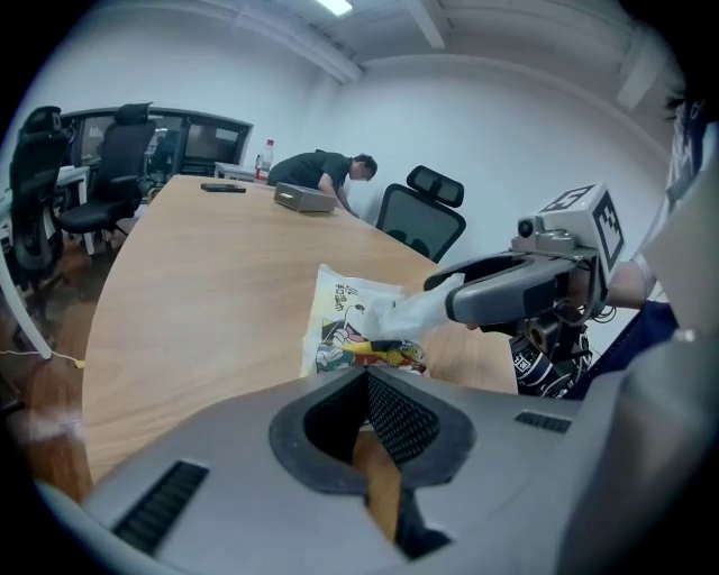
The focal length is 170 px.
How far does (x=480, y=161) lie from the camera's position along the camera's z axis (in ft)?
3.327

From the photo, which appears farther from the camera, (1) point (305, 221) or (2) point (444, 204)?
(2) point (444, 204)

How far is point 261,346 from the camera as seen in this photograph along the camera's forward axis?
11.5 centimetres

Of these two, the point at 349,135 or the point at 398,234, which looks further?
the point at 349,135

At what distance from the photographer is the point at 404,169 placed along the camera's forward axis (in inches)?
55.58

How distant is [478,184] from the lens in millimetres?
1077

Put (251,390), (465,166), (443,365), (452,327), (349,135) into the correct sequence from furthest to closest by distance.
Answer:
1. (349,135)
2. (465,166)
3. (452,327)
4. (443,365)
5. (251,390)

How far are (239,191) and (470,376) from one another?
0.776m

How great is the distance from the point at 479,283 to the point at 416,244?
0.944 m

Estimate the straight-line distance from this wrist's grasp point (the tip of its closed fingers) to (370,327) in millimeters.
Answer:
29

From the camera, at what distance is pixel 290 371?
0.362ft

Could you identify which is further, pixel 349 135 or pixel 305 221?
pixel 349 135

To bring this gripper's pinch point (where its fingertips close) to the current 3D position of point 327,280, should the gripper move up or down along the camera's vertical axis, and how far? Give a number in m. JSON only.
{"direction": "up", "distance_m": 0.059}

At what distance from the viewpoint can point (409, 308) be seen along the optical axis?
136 mm

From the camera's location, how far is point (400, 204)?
959 mm

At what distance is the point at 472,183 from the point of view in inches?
43.36

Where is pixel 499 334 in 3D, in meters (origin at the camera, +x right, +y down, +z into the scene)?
(0.321, 0.114, 0.327)

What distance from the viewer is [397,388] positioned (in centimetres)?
7.5

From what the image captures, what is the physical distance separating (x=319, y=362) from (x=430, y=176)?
1.120 m

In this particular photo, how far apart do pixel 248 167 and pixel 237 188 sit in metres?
2.301

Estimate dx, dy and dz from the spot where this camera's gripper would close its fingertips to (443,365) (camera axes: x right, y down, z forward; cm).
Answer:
(8.7, 4.0, 6.7)

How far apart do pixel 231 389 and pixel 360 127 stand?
241.2 centimetres

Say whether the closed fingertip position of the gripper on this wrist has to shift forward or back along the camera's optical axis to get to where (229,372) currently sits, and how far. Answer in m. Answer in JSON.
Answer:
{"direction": "back", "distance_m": 0.021}

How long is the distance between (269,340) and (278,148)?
295.4 centimetres

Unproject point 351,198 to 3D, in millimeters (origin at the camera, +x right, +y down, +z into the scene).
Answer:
(-129, -1013, 1833)

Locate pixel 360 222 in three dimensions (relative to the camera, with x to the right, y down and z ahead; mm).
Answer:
(-10, -284, 740)

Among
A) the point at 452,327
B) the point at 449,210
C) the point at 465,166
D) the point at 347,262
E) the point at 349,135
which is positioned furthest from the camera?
the point at 349,135
